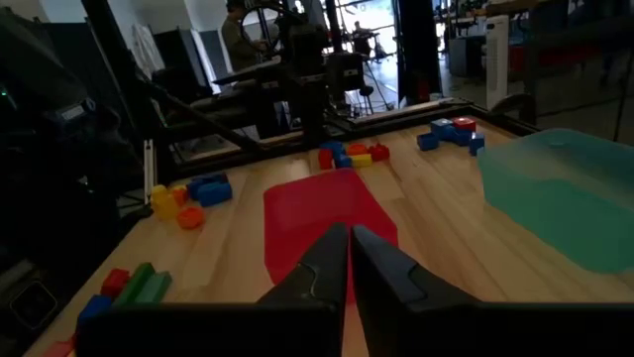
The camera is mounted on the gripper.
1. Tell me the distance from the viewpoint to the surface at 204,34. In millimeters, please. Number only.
3944
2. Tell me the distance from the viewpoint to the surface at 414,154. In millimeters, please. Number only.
613
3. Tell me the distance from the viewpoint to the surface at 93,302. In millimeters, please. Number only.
347
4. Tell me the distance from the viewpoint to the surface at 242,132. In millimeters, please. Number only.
1127
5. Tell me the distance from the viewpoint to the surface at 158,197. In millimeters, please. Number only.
570
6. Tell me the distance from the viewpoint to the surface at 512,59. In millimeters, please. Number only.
3240
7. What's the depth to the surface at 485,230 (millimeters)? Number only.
372
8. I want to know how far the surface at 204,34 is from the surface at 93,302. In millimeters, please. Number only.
4257
